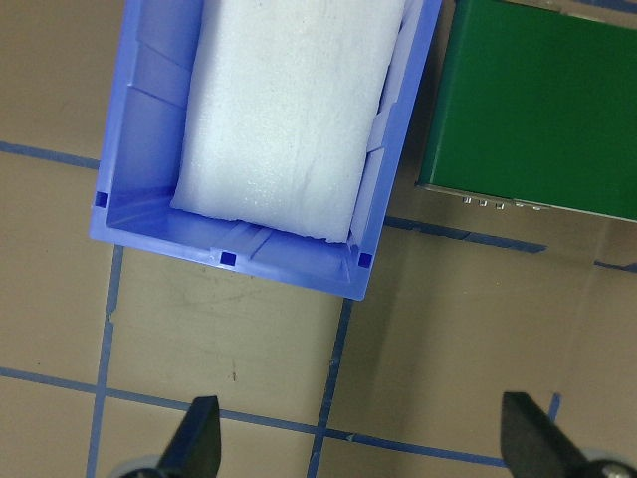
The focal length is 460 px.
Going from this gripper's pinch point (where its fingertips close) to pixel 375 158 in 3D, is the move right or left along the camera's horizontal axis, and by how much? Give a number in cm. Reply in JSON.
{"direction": "right", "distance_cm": 3.0}

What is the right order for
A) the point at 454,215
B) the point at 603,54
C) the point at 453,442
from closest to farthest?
the point at 603,54 < the point at 454,215 < the point at 453,442

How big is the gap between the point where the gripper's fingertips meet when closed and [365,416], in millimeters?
362

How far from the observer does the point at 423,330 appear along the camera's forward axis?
1.569ft

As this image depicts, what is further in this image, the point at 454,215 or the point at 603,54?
the point at 454,215

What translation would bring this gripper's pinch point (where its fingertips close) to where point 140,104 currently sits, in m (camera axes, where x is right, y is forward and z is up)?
(-0.142, 0.172, 0.156)

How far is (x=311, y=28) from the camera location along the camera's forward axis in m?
0.399

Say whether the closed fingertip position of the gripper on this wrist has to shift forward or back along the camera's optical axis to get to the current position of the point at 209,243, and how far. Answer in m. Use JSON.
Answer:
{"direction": "forward", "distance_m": 0.185}

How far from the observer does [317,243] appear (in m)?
0.428

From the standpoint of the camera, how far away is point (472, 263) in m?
0.466

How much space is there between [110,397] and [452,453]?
374 millimetres

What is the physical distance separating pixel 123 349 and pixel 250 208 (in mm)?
211

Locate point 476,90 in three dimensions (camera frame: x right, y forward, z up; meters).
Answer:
(0.123, 0.366, 0.119)

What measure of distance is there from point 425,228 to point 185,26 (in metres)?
0.282

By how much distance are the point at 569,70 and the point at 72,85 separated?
1.448 ft

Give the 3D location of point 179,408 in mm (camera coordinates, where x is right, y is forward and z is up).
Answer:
(-152, 496, -181)

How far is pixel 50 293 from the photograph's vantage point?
47.6cm

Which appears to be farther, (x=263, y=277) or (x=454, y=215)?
(x=454, y=215)

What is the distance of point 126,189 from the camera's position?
1.125 ft

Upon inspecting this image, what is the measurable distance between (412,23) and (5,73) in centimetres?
38.3

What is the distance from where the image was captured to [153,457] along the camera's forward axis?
50.5 cm

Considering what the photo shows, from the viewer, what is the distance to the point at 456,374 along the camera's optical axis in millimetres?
487

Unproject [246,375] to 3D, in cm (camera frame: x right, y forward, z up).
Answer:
(-7.9, 48.9, -14.3)

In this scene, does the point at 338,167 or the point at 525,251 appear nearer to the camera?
the point at 338,167

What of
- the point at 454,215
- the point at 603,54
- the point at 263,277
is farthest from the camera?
the point at 454,215

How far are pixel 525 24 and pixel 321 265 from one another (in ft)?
0.804

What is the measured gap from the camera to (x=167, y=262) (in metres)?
0.469
